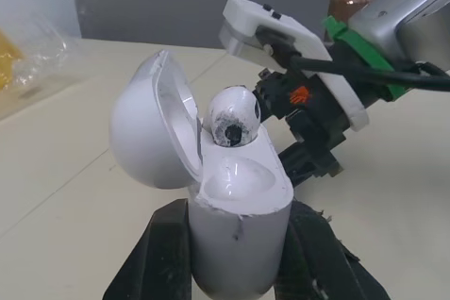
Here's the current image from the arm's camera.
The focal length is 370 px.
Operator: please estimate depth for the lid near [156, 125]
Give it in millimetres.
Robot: 70 millimetres.
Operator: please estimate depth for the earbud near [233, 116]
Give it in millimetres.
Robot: 82 millimetres.
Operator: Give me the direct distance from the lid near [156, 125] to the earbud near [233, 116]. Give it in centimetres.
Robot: 2.0 centimetres.
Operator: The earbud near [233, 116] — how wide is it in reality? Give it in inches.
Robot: 0.5 inches.
